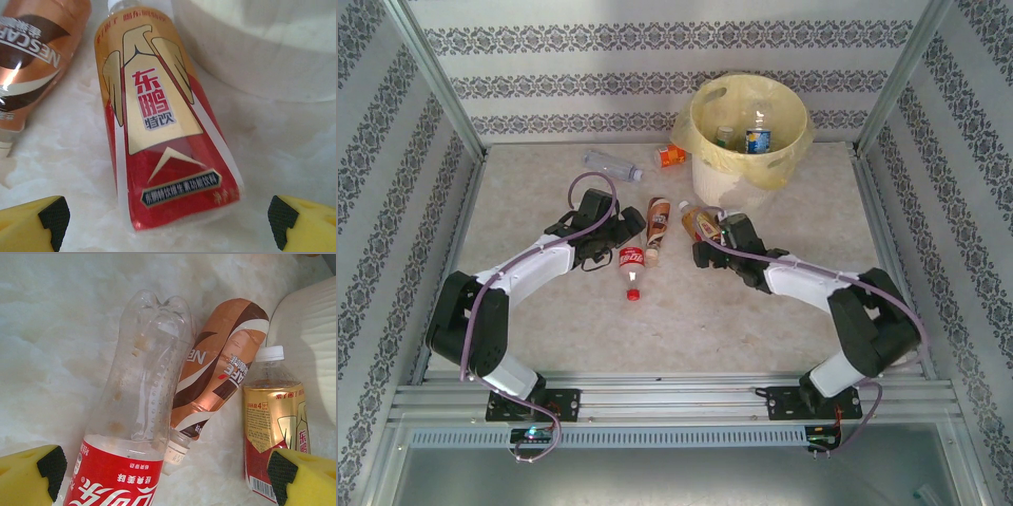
Input: Taking depth into account, what's the distance between the gold-and-red energy-drink bottle @ (157, 131) and the brown coffee bottle @ (36, 57)? In cm, please. Roughly is fine. Number only.
Output: 12
Input: Taking depth into account, what's the distance between the spot at pixel (52, 94) and the spot at pixel (295, 79)? In cm, please. Roughly is fine. Number only.
Output: 21
Input: Taking depth into account, what's the distance between the spot at pixel (307, 118) and the spot at pixel (241, 150)? In cm, please. Roughly is fine. Number only.
Output: 6
